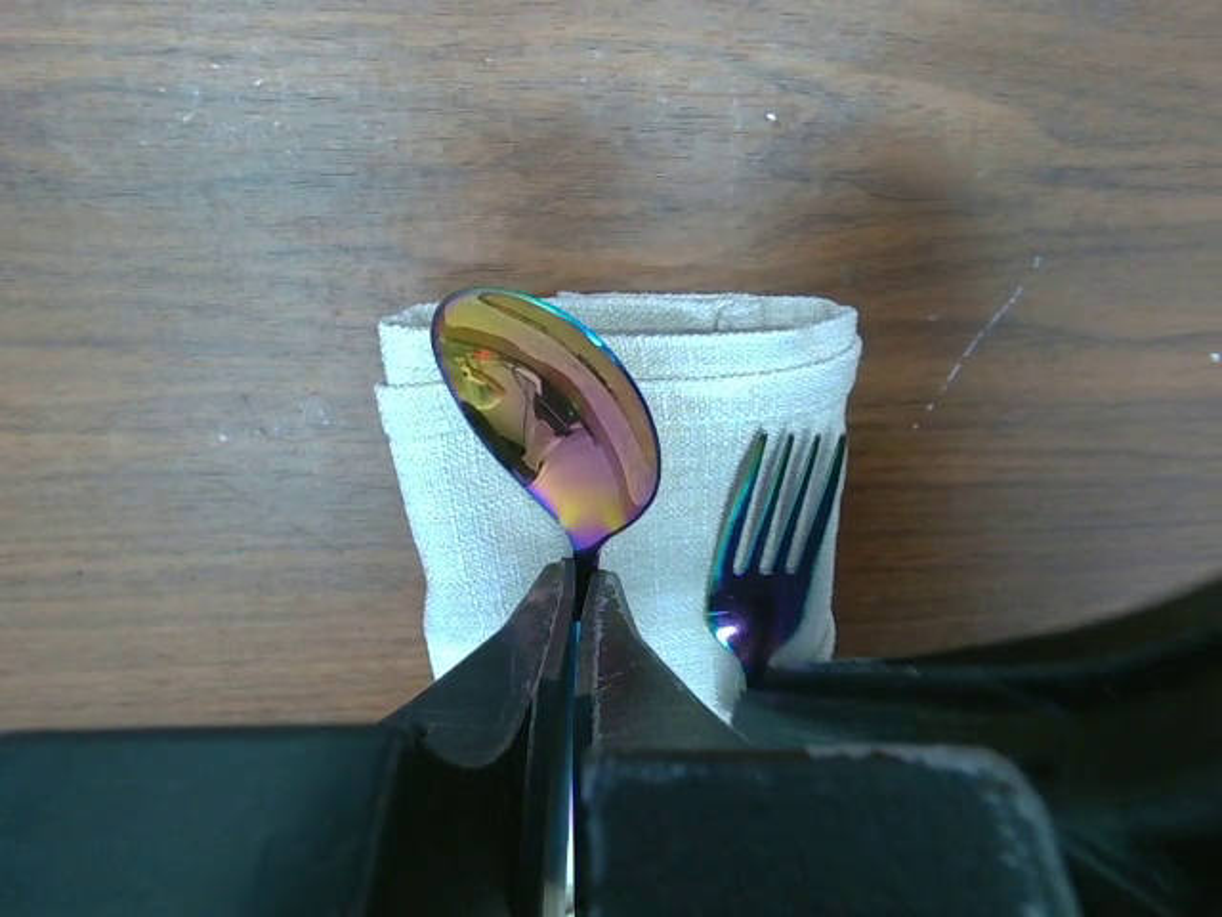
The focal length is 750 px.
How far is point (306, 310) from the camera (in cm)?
15.0
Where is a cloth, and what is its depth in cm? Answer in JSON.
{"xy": [728, 367], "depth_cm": 14.1}
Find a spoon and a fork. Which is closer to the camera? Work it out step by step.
Spoon: at (537, 383), depth ≈ 12.9 cm
Fork: at (757, 602), depth ≈ 16.5 cm
Depths: 12.9 < 16.5
Closer: spoon
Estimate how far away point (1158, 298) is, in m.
0.164
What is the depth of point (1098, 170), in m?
0.153
